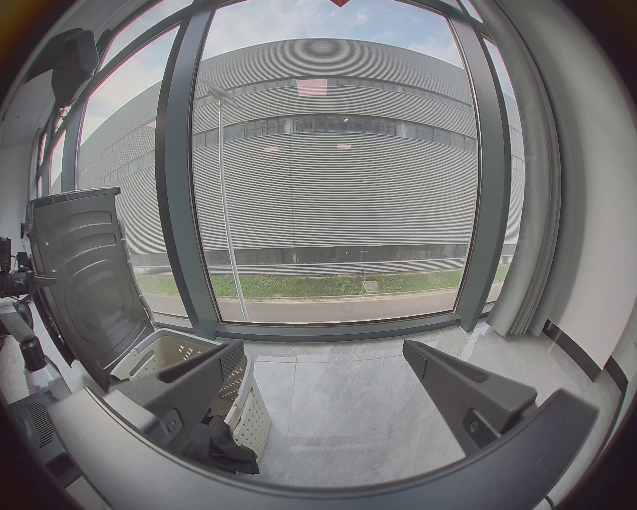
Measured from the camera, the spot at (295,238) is 802 mm away.
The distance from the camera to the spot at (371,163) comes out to 703 mm.
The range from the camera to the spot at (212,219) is 765 mm.
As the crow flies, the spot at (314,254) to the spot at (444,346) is 847 mm.
